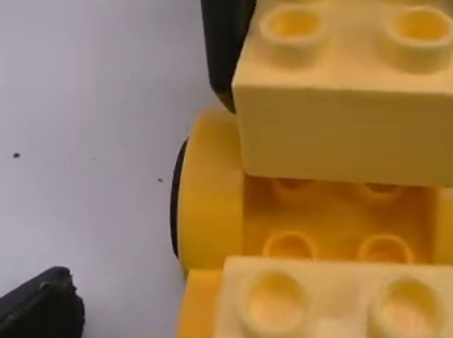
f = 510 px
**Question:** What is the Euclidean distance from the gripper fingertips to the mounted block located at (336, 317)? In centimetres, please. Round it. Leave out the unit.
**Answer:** 3

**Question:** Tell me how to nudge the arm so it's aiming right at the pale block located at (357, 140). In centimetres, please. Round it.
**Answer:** right by 1 and up by 4

